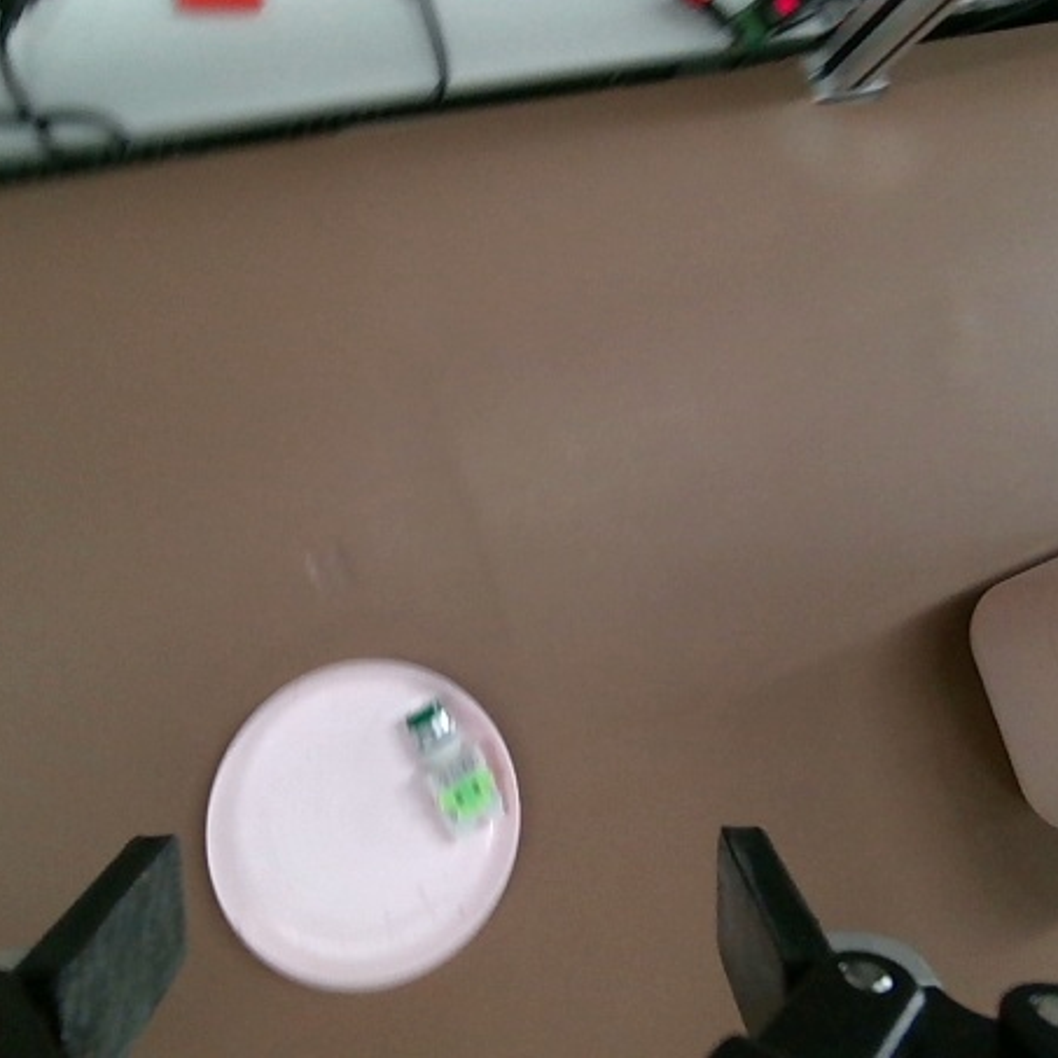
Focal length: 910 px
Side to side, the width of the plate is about 7.4 inches.
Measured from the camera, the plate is 21.4 inches away.
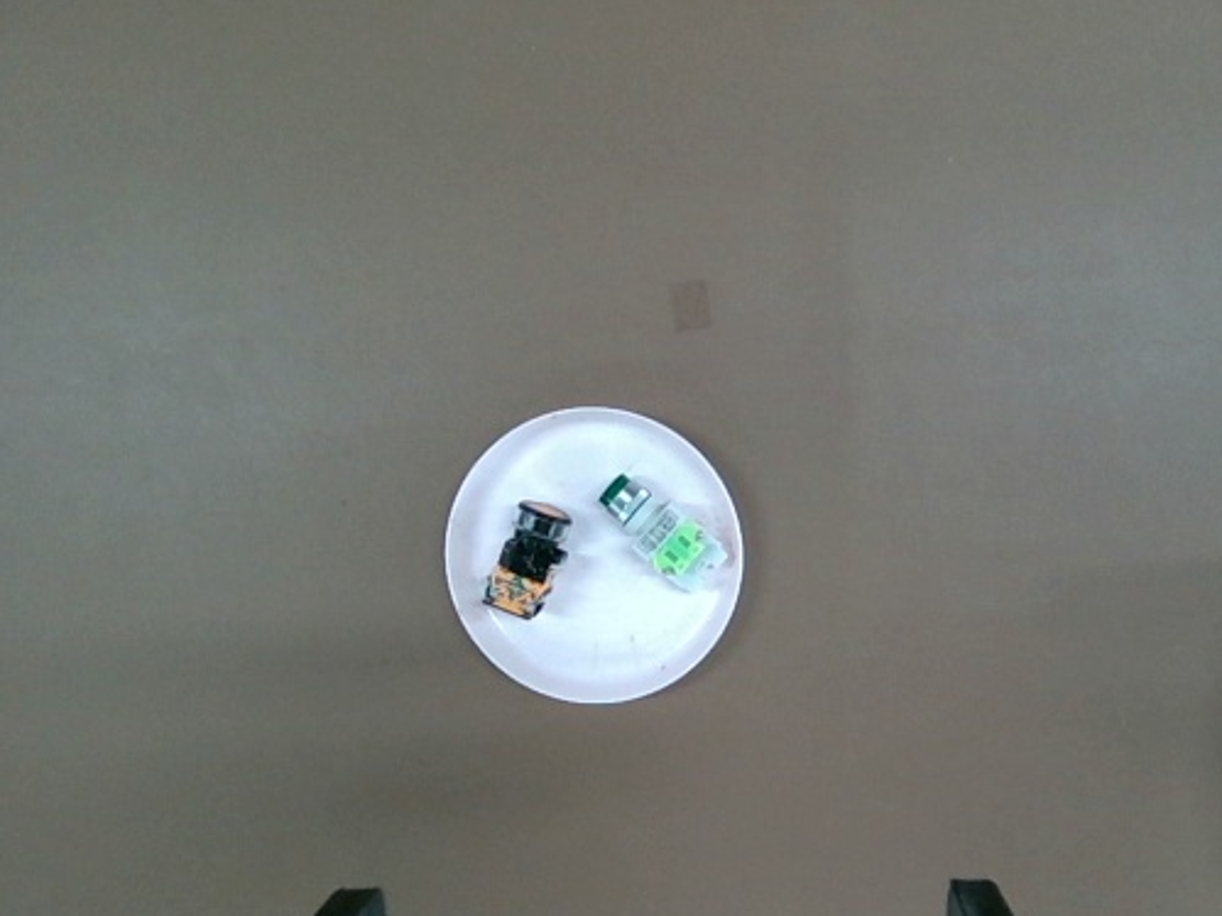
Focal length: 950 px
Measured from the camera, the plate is 24.0 inches away.
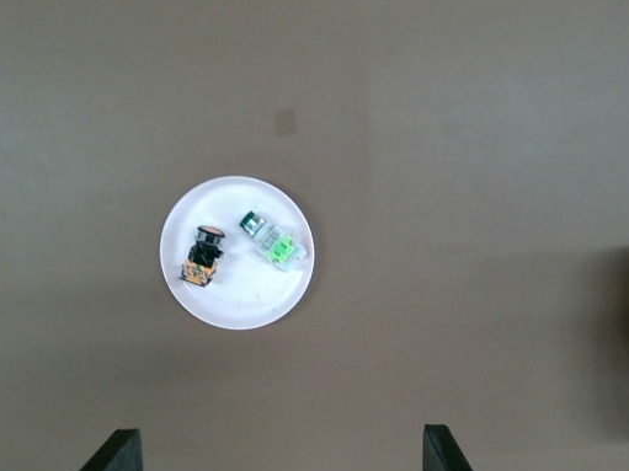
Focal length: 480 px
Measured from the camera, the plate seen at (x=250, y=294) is 23.4 inches away.
